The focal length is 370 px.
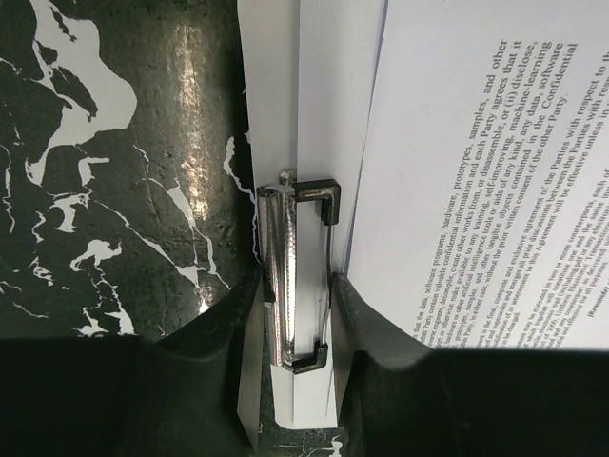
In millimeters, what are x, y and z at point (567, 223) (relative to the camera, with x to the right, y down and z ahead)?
(100, -3, 141)

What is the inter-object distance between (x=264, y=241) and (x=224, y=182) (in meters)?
0.03

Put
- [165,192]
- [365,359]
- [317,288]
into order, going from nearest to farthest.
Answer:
[365,359] → [165,192] → [317,288]

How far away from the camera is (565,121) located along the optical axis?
118mm

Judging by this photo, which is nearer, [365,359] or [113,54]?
[365,359]

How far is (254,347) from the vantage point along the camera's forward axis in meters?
0.07

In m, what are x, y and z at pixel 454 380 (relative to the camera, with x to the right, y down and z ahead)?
(0.013, 0.013, 0.032)

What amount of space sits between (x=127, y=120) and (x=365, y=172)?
7.7 centimetres

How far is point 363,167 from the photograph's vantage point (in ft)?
0.40

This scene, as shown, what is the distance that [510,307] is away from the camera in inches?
6.44

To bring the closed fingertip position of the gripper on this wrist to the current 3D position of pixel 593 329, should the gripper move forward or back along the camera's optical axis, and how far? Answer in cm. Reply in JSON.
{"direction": "forward", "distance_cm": 2.5}

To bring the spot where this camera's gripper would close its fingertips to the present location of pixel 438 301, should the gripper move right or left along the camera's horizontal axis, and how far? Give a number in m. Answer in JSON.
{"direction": "right", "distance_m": 0.059}

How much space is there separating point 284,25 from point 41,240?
0.11 meters

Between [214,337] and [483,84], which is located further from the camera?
[483,84]

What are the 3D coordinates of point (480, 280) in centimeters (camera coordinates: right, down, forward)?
(7.3, 2.0, 15.4)

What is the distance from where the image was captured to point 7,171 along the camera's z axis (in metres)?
0.12

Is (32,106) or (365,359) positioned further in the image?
(32,106)

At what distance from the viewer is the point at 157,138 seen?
11.7 cm

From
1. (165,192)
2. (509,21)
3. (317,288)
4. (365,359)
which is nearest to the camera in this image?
(365,359)

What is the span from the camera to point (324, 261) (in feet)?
0.47

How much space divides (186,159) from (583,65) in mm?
125

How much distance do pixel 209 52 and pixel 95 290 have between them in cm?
10.5

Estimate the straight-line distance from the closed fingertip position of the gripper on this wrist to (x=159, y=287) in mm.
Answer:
58

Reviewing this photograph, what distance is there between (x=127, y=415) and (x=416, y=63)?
109 millimetres

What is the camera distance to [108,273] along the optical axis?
145 millimetres

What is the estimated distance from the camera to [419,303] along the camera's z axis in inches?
6.27

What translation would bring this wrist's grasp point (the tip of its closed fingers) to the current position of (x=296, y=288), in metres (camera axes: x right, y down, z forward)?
(-0.002, 0.004, 0.001)
